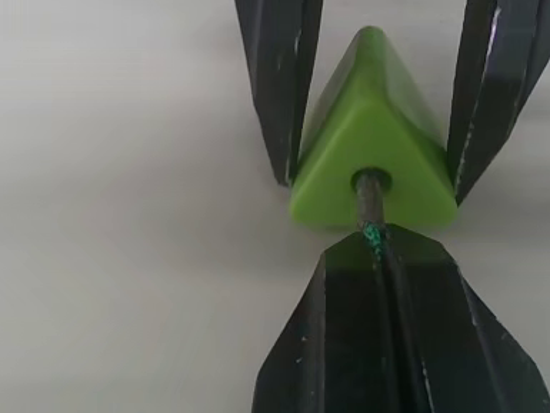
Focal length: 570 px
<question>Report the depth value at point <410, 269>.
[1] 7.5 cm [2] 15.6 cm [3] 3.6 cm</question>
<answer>1</answer>
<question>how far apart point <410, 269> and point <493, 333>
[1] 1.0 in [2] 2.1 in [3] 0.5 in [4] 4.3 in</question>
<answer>3</answer>
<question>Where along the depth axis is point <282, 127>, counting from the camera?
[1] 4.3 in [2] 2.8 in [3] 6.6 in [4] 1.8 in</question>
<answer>1</answer>
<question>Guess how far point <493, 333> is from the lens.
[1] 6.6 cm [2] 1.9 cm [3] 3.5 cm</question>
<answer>1</answer>
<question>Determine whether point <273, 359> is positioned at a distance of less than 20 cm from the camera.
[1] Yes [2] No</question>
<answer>1</answer>
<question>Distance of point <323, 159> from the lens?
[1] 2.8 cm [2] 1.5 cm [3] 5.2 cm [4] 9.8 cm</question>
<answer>4</answer>
